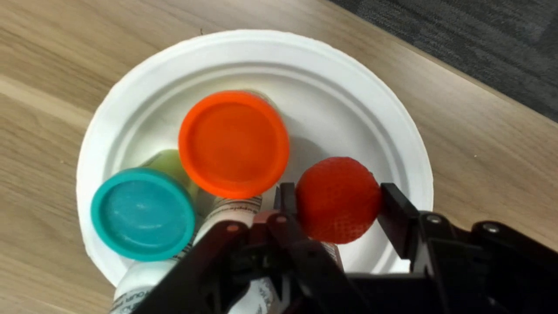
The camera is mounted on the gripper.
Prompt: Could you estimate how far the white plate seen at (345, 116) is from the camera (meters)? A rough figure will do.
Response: approx. 0.19 meters

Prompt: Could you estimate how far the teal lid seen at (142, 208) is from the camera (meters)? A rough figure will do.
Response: approx. 0.16 meters

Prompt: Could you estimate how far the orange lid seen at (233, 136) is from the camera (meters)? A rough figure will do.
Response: approx. 0.14 meters

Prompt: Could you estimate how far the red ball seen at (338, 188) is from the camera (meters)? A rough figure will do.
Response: approx. 0.15 meters

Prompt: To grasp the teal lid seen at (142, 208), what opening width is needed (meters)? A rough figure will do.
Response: approx. 0.05 meters

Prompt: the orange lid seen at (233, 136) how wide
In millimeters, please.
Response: approx. 49 millimeters

